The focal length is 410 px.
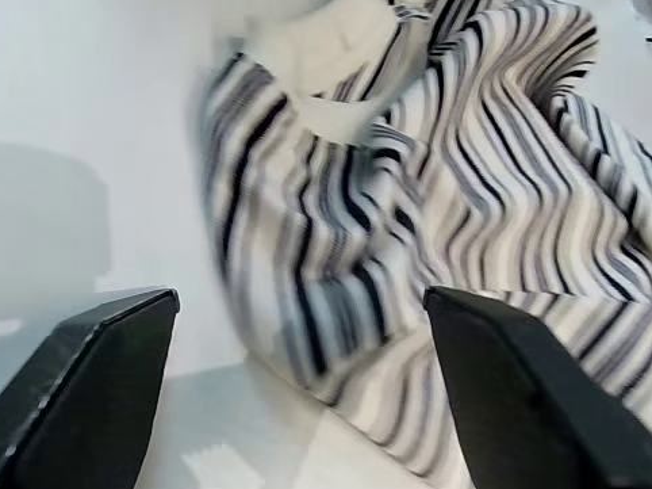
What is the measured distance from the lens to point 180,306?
10.8 centimetres

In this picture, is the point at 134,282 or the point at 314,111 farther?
the point at 314,111

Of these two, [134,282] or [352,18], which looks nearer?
[134,282]

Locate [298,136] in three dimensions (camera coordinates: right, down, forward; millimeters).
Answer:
(-10, -37, 144)

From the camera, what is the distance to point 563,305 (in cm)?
17.0

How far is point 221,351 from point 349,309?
0.04 m

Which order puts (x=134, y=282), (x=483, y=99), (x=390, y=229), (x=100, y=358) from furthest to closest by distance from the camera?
(x=483, y=99) > (x=390, y=229) > (x=134, y=282) > (x=100, y=358)

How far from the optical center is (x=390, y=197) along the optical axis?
14.6 centimetres

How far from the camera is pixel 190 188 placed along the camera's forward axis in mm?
122

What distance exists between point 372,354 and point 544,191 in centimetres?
11.2

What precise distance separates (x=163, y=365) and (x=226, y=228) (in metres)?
0.05

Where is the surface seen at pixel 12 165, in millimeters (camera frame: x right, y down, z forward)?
(-76, -19, 97)

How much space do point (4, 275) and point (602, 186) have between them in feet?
0.72

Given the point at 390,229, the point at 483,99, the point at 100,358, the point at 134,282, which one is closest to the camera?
the point at 100,358

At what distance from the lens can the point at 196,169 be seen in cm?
12.5

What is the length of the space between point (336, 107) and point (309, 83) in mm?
14

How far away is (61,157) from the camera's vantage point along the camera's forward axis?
0.10 metres

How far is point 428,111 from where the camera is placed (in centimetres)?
17.3

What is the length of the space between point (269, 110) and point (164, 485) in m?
0.11

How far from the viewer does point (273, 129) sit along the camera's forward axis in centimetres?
13.8

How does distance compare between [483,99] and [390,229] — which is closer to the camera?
[390,229]

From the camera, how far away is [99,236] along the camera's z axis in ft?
0.33

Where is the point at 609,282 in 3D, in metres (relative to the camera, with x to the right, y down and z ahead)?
(0.118, 0.016, 0.176)
